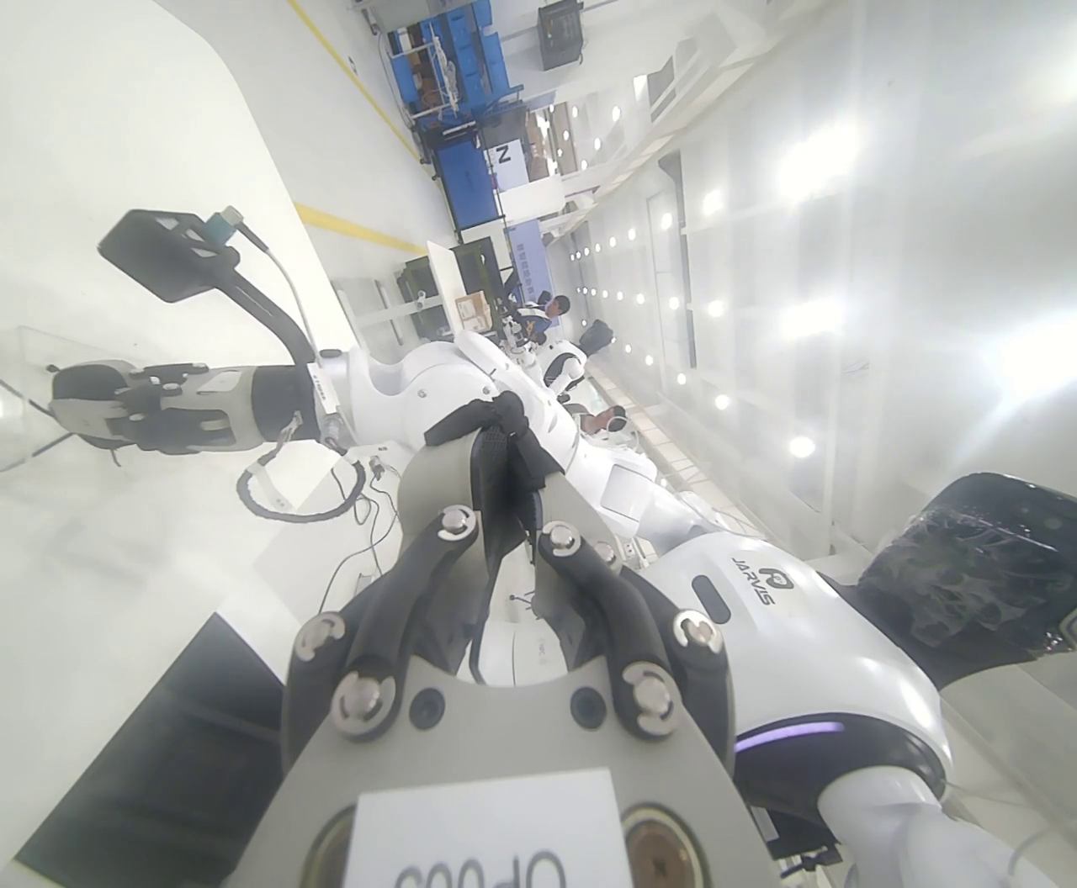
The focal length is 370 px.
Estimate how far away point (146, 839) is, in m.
0.503
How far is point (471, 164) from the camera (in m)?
5.370
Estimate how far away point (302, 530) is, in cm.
138.9
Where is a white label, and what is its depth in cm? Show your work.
Location: (548, 831)
Opposite edges: (354, 828), (620, 828)
Span in the image = 620 - 354 = 266 px
True span ≈ 3.4 cm
Depth = focal length · true span / span in the image = 370 · 3.4 / 266 = 4.7 cm
